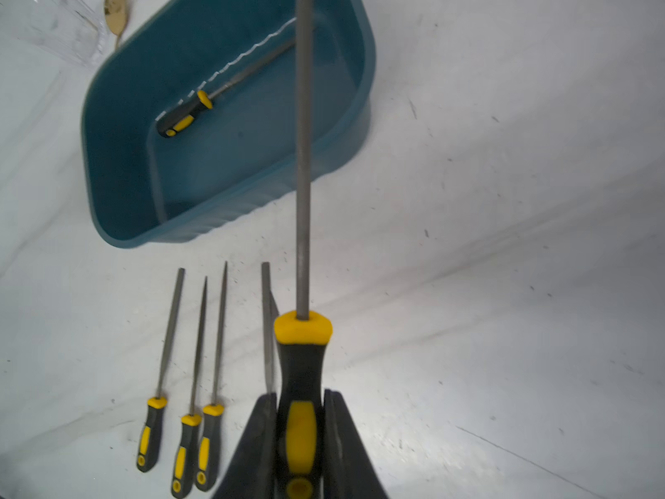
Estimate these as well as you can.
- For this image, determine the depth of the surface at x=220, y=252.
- 0.247 m
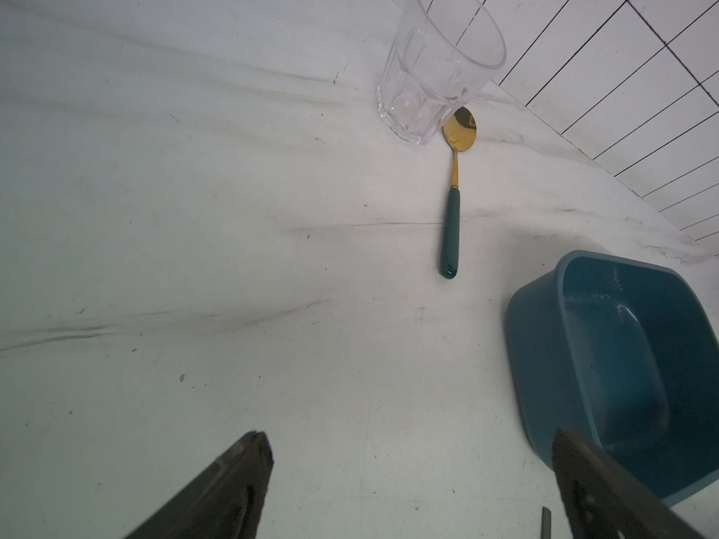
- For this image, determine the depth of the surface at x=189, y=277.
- 0.177 m
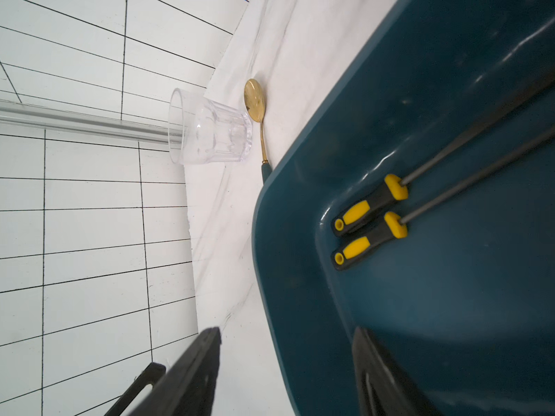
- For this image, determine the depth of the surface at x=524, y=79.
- 0.100 m
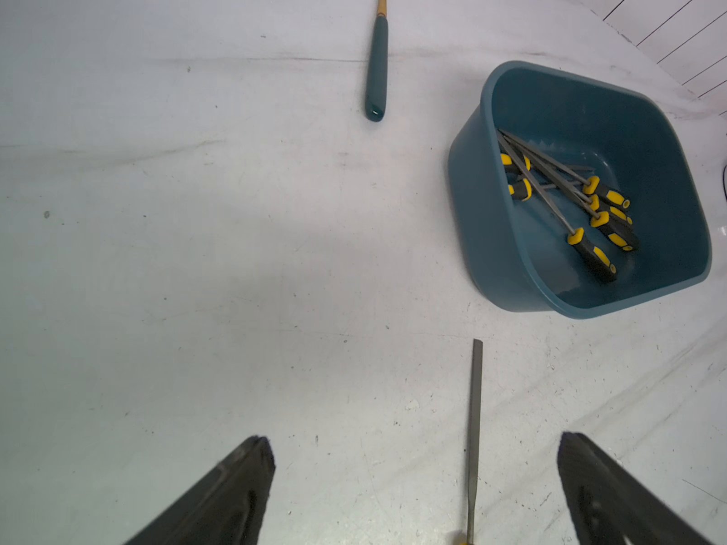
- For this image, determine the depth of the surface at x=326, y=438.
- 0.172 m
